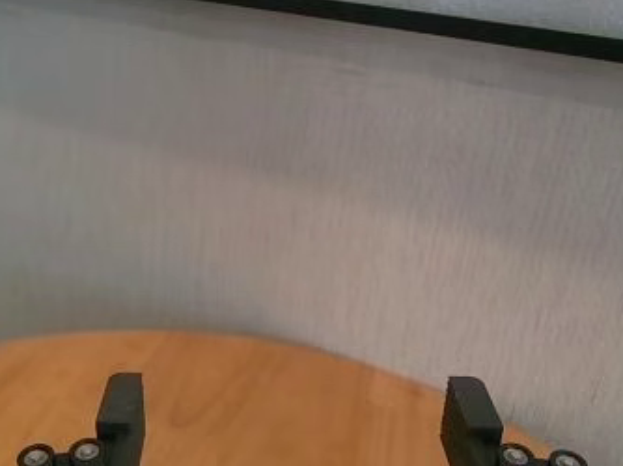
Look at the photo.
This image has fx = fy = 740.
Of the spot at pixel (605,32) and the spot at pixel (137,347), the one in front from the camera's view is the spot at pixel (605,32).
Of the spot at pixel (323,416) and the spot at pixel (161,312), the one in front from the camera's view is the spot at pixel (323,416).
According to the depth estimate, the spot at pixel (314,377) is 514 millimeters from the camera.
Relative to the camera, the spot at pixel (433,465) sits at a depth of 448 millimeters.
